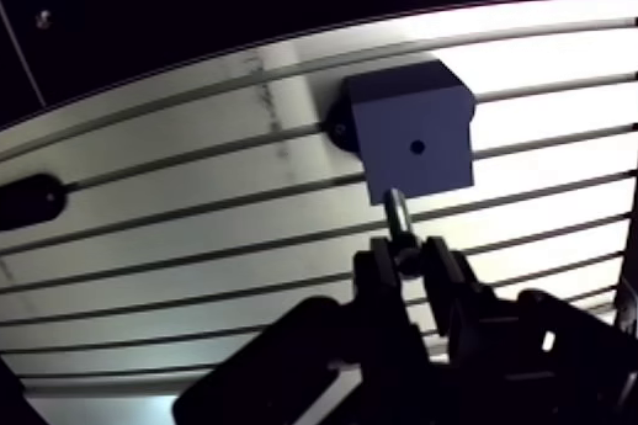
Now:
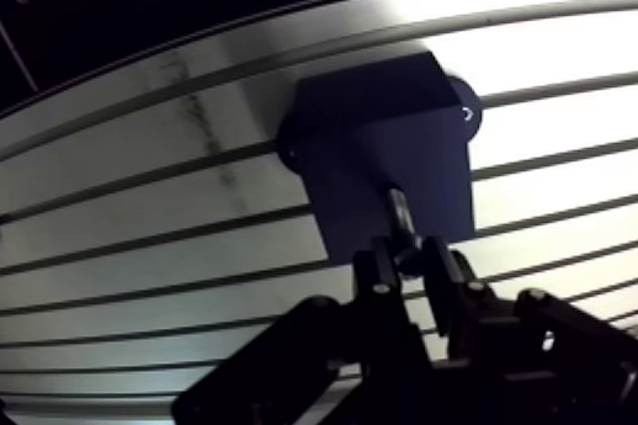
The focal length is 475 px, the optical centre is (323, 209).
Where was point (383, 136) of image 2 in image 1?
[414, 105]
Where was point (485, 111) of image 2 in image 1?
[478, 106]
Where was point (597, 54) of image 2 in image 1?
[560, 64]
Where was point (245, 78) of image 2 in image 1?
[305, 74]
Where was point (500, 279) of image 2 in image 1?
[491, 249]
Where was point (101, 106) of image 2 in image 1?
[188, 88]
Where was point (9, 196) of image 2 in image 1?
[85, 165]
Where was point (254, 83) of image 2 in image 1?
[311, 77]
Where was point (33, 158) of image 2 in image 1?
[117, 130]
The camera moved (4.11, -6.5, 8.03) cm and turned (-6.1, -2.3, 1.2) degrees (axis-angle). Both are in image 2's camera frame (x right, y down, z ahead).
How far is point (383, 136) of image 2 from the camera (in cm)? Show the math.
Same point in image 1: (414, 105)
Lens distortion: small
Corrected for the turn = (414, 105) rotated by (6.1, 2.3, -1.2) degrees = (434, 47)
Parallax in y = 47 - 136 = -89 px
Pixels from centre = 47 - 209 = -162 px
Depth = (focal length · move down - pixels from centre · move ahead) / parallax = (475 · (-6.5) - (-162) · 8.03) / (-89) = (-3087.5 - (-1300.86)) / (-89) = -1786.64 / (-89) = 20.1 cm
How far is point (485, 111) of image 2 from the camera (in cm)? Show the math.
Same point in image 1: (478, 106)
Lens distortion: too large to triangulate
Depth by eye ≈ 26.2 cm
